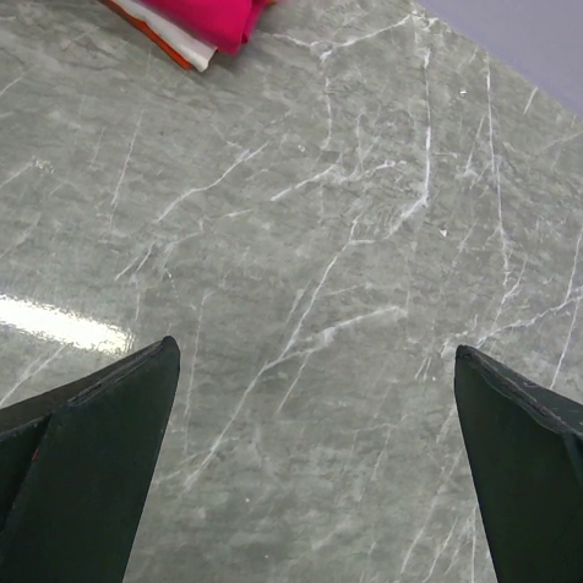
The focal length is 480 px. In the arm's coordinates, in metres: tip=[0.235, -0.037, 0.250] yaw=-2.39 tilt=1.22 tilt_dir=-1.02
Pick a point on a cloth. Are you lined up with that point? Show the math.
Cloth: pixel (222, 23)
Going straight down, the gripper lands at: (170, 401)
Gap right in the picture ≈ -0.004 m
Gap up in the picture ≈ 0.284 m
Picture right, in the arm's axes = (cos(yaw), sin(yaw)) = (cos(-2.39), sin(-2.39)) = (-0.731, -0.683)
Picture up, in the arm's axes = (-sin(yaw), cos(yaw)) = (0.683, -0.731)
Move = gap right × picture right + gap up × picture up = -0.004 × (-0.731, -0.683) + 0.284 × (0.683, -0.731) = (0.197, -0.205) m
Goal = tip + move = (0.235, -0.037) + (0.197, -0.205) = (0.432, -0.242) m
Length of the move = √(0.197² + (-0.205)²) = 0.284 m
Lined up (within 0.02 m)? 0.284 ≥ 0.02, so no
